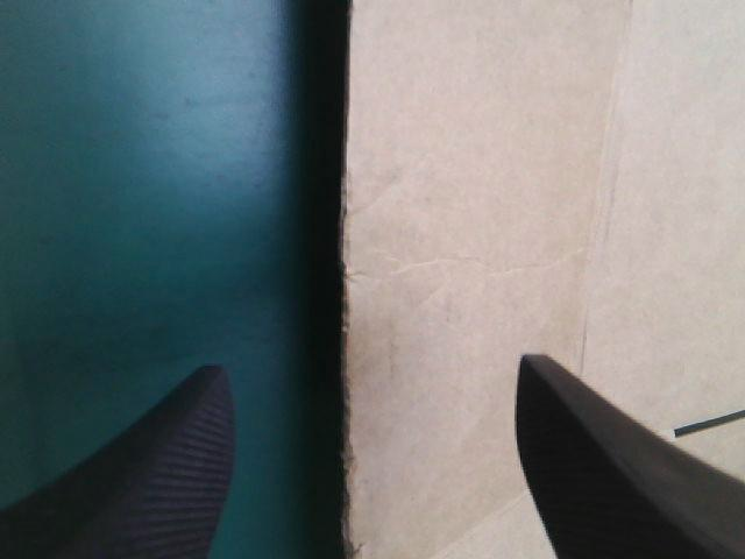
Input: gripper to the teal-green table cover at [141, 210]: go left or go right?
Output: Left.
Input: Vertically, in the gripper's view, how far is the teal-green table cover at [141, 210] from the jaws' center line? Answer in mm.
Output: Up by 33mm.
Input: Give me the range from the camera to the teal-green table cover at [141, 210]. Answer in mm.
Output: 136mm.
